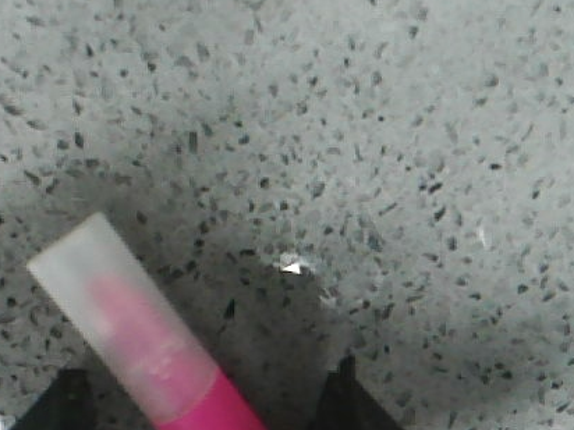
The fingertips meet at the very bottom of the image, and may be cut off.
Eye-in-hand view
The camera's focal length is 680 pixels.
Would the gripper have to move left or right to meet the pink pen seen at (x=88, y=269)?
Left
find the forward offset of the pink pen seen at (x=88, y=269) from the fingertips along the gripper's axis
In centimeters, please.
About 0.7 cm
